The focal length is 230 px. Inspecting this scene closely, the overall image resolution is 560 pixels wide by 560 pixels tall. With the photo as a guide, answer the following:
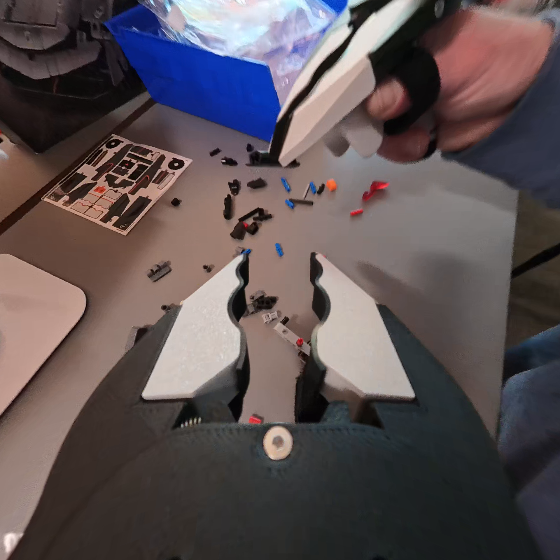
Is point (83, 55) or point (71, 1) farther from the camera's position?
point (83, 55)

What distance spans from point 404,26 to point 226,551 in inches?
7.66

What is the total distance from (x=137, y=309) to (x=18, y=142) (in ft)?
1.249

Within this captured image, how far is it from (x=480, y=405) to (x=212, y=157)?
42.5 cm

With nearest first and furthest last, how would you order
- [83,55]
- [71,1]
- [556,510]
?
[556,510] → [71,1] → [83,55]

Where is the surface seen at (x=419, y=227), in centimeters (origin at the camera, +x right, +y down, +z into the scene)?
(16.7, -6.2, 28.0)

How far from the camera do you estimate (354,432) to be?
0.051 meters

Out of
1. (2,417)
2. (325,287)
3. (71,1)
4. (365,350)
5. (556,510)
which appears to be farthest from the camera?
(71,1)

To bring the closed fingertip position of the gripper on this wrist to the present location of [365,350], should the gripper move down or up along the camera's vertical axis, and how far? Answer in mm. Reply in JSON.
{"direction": "down", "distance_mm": 38}

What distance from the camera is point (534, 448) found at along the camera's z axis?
0.163 meters

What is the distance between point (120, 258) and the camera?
0.921ft

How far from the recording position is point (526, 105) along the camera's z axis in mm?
153

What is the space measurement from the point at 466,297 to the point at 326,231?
0.528 ft

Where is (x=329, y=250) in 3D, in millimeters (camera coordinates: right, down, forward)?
(57, -34, 273)

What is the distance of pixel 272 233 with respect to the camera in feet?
0.942

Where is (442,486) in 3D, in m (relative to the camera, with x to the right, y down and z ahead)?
(0.030, 0.038, 0.043)

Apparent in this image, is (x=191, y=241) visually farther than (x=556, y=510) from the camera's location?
Yes

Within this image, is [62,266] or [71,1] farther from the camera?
[71,1]

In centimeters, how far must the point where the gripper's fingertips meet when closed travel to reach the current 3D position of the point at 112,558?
13.2

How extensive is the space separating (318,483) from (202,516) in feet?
0.068

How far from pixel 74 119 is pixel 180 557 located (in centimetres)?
56.6

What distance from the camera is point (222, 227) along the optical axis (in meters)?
0.294

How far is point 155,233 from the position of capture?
0.968 feet

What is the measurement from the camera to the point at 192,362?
2.77 inches

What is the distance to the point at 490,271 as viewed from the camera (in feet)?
0.825

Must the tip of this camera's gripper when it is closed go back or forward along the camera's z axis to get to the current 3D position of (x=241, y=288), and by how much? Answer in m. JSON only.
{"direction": "back", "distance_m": 0.048}

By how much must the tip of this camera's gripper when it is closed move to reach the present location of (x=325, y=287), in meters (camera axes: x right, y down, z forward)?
(0.020, 0.019, -0.049)
